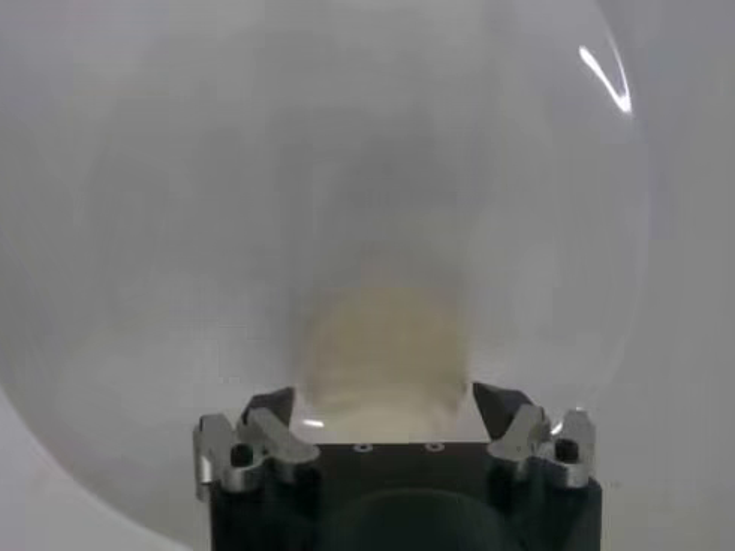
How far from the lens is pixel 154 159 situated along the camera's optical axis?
0.668ft

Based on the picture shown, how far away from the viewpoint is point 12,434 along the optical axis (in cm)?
20.2

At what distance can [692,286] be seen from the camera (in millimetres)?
315

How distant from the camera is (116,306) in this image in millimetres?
203

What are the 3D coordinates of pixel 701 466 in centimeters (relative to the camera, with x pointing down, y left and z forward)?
(13.1, -22.9, 33.4)

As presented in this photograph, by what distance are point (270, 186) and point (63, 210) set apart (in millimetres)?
82

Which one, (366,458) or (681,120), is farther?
(681,120)

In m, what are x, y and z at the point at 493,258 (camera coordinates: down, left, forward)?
(-0.009, -0.066, 0.260)

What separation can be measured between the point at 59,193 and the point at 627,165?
0.279 m

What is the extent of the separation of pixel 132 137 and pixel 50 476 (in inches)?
5.80

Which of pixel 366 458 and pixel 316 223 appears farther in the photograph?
pixel 316 223

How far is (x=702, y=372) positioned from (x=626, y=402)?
66mm

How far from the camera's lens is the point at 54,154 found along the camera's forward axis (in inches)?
7.39

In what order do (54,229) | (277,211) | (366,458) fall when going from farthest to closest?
(277,211)
(54,229)
(366,458)

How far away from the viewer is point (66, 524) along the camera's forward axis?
0.686 feet

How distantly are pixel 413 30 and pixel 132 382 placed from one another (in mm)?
203

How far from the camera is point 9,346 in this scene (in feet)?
0.624

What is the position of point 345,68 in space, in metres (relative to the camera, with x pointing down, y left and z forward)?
(-0.094, 0.010, 0.226)

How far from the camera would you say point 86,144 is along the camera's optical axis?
7.58 inches

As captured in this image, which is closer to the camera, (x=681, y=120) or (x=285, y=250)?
(x=285, y=250)

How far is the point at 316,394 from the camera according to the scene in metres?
0.254

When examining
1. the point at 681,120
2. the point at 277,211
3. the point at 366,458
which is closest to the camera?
the point at 366,458

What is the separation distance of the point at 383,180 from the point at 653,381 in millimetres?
220
